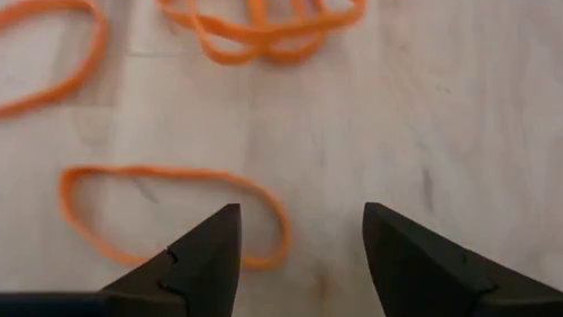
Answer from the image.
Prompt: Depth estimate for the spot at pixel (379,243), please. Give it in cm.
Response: 9.4

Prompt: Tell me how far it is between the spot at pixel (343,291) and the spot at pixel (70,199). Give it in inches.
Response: 3.7

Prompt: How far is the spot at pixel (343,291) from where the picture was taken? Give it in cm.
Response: 11.3

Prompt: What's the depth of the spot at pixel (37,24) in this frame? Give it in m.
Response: 0.135

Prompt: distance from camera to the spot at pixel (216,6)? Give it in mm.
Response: 139

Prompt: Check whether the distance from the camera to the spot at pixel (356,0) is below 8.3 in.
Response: yes

